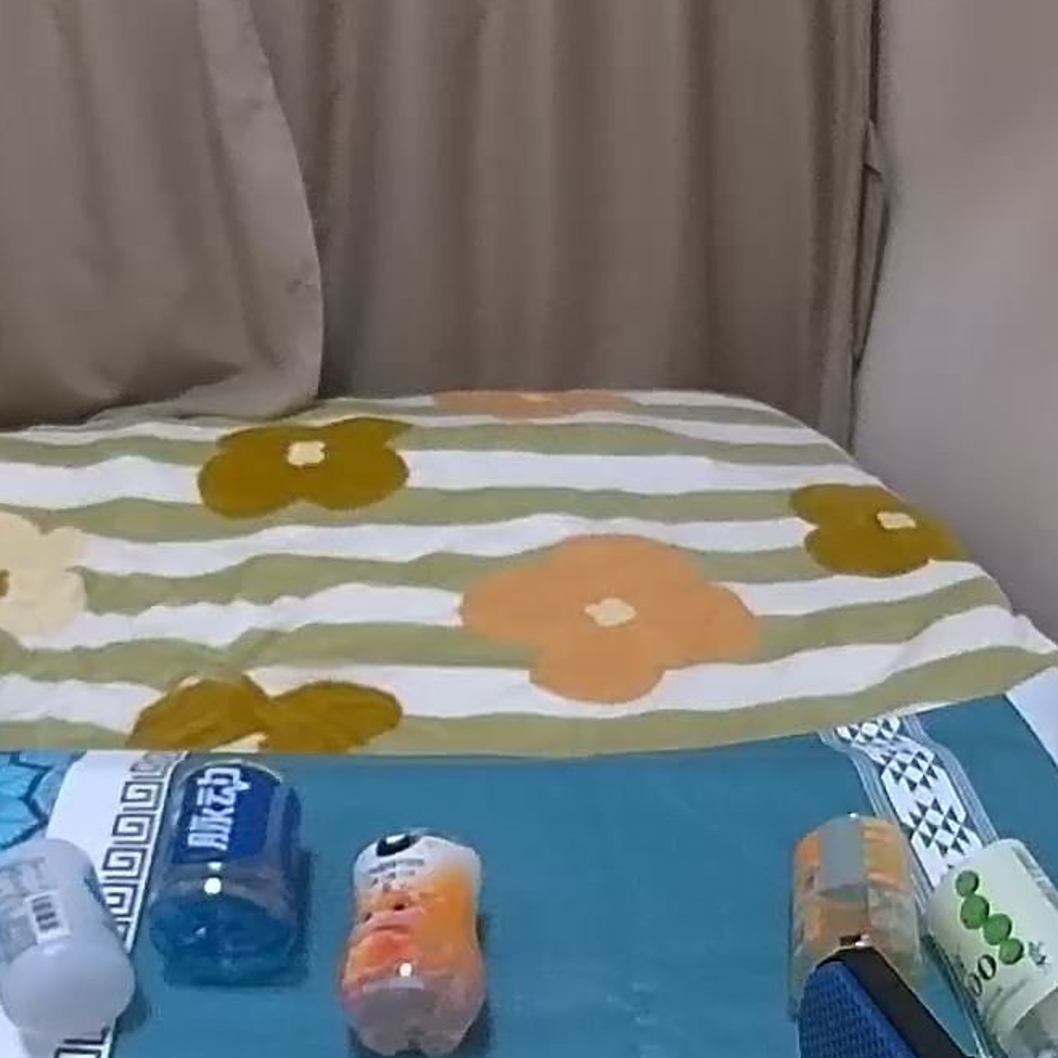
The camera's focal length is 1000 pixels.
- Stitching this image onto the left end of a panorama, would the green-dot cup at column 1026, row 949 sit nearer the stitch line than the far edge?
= yes
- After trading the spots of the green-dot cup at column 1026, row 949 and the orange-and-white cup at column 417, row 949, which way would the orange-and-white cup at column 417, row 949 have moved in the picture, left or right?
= right
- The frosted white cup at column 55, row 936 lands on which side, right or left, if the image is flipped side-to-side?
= right
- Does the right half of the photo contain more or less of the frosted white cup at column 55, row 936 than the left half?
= less
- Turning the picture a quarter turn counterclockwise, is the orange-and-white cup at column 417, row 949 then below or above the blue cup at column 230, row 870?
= above
